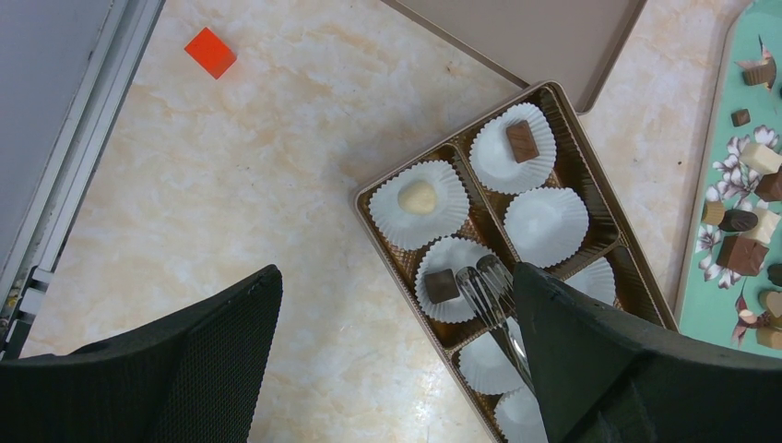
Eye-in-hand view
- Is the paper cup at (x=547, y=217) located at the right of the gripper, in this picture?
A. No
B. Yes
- B
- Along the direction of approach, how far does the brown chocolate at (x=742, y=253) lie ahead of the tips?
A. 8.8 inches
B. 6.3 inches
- B
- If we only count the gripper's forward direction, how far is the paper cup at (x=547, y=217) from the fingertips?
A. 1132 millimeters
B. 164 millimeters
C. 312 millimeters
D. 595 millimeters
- B
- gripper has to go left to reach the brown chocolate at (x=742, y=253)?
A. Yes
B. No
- B
